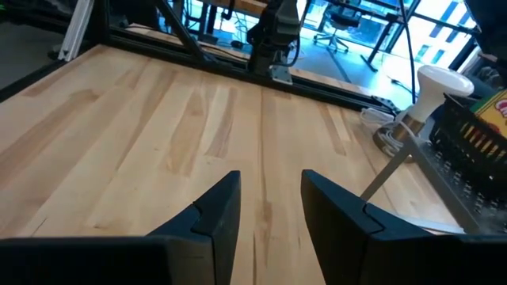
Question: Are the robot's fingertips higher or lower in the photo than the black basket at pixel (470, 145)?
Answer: Lower

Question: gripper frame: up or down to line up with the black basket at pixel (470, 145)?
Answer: Down

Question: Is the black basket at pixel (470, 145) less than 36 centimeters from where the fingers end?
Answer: Yes

